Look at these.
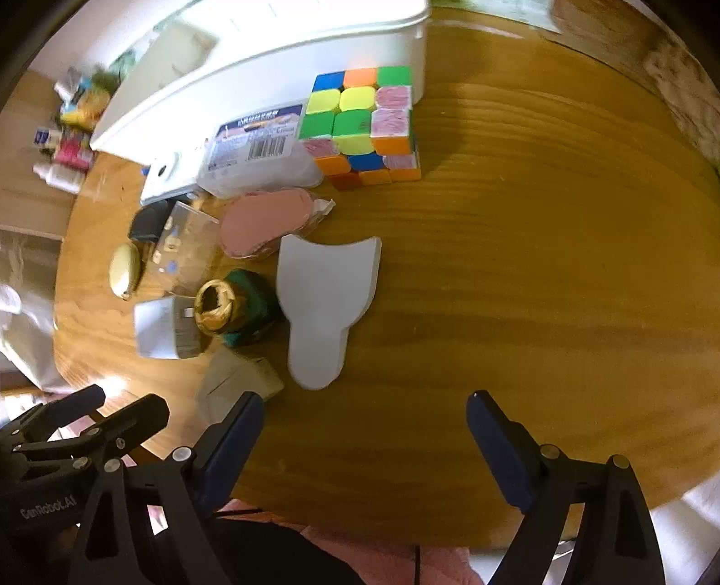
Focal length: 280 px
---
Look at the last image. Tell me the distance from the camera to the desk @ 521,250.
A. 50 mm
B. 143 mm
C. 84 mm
B
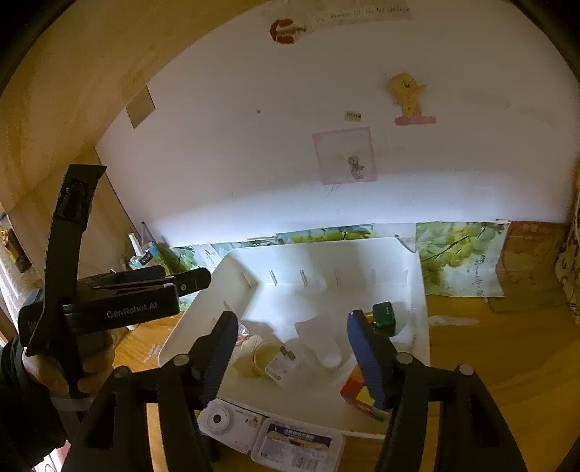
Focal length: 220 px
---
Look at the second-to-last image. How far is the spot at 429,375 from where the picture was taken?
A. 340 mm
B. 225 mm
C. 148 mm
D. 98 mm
C
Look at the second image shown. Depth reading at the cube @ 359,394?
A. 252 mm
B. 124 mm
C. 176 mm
C
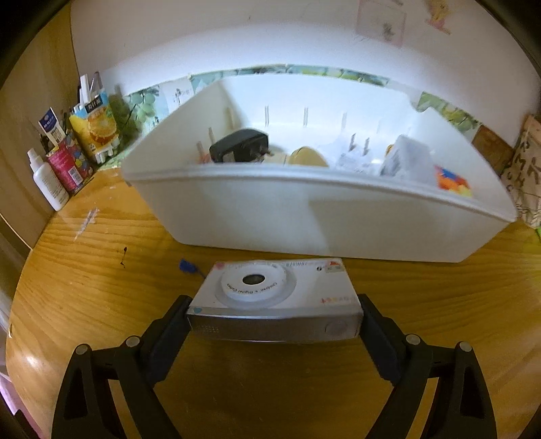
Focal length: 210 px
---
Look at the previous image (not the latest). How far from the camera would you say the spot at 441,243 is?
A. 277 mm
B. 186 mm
A
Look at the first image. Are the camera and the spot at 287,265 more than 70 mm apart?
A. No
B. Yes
B
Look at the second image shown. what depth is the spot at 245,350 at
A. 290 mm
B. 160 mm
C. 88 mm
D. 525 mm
A
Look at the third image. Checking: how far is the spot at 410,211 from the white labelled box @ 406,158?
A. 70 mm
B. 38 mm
A
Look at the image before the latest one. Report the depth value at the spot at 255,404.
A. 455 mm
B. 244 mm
B
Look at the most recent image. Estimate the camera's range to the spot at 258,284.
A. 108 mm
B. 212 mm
A
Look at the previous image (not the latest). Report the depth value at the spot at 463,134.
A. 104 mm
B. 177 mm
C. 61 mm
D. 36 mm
B
